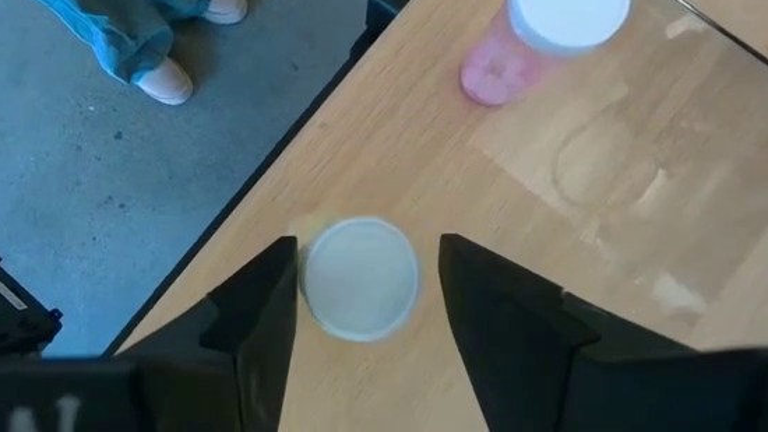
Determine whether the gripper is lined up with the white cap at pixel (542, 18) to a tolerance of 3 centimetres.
no
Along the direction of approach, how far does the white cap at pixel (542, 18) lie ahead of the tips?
0.9 centimetres
